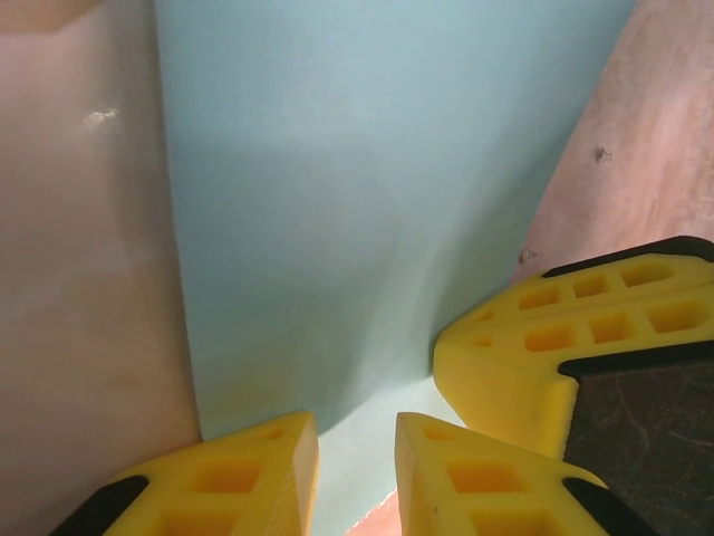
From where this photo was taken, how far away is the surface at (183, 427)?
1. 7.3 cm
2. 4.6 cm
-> 1. 7.3 cm
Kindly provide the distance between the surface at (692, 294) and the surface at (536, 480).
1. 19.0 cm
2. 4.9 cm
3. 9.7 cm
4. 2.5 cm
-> 2. 4.9 cm
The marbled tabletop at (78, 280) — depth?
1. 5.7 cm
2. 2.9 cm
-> 1. 5.7 cm
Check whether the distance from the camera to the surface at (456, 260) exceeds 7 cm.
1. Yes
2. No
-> 1. Yes
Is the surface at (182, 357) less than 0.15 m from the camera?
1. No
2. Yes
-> 2. Yes
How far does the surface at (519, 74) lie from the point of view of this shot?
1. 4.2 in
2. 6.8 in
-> 1. 4.2 in
